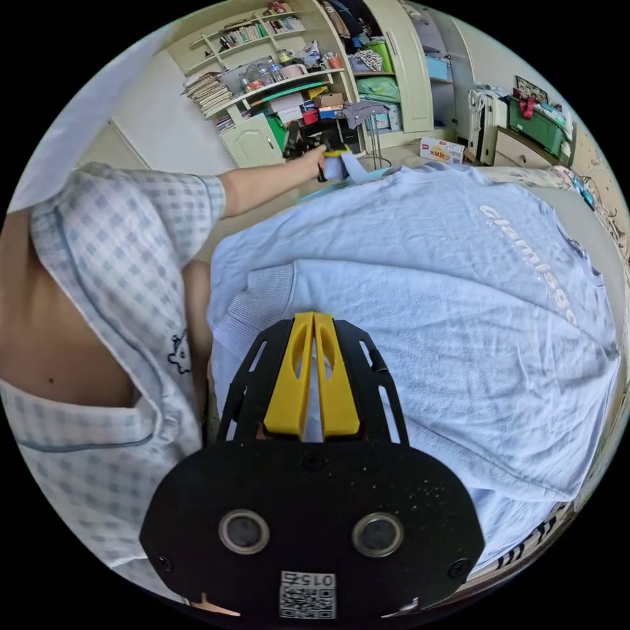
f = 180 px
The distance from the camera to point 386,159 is 1.2 m.
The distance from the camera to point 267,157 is 1.3 m.
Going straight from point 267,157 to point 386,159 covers 1.1 m.
